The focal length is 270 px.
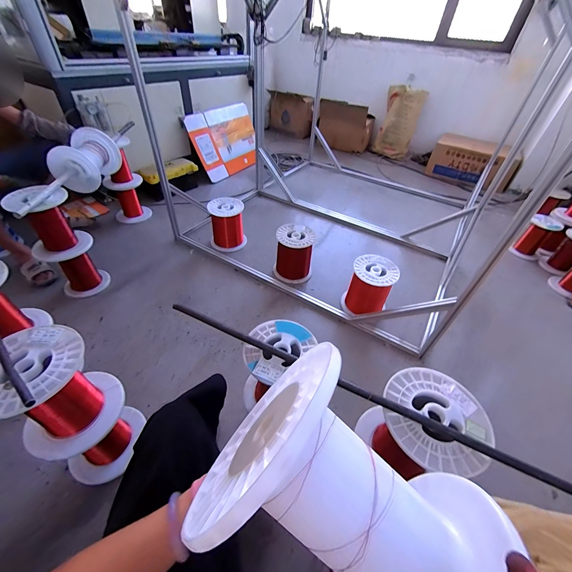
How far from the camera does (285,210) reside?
6.248 feet

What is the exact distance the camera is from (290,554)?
0.679 m

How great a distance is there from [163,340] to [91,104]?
1.374 meters

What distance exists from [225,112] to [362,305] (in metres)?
2.002

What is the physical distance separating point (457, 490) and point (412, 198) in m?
2.371

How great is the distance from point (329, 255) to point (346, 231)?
0.274 m

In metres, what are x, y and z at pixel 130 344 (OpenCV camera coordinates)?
(-0.639, 0.239, 1.119)

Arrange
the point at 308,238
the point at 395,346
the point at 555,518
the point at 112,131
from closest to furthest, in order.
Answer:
the point at 555,518, the point at 395,346, the point at 308,238, the point at 112,131

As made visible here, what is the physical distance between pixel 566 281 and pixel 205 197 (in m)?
2.306

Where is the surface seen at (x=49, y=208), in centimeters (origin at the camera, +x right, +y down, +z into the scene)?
(-89.4, -29.5, 103.2)

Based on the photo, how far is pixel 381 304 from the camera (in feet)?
3.940

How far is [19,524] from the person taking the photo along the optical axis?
2.334 ft

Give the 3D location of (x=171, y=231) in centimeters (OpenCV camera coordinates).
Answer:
(-67.9, -32.2, 162.4)

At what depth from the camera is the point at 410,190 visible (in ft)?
7.715

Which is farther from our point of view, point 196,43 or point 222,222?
point 196,43

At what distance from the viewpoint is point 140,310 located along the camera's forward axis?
122.6 cm

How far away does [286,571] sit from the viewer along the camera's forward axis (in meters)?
0.659

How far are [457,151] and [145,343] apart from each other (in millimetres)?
2718

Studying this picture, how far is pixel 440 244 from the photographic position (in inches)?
63.89

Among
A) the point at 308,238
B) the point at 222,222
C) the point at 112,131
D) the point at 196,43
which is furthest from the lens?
the point at 196,43

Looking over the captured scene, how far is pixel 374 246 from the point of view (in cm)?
171.2

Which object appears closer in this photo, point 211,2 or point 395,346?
point 395,346

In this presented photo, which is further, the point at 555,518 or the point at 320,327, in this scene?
the point at 320,327
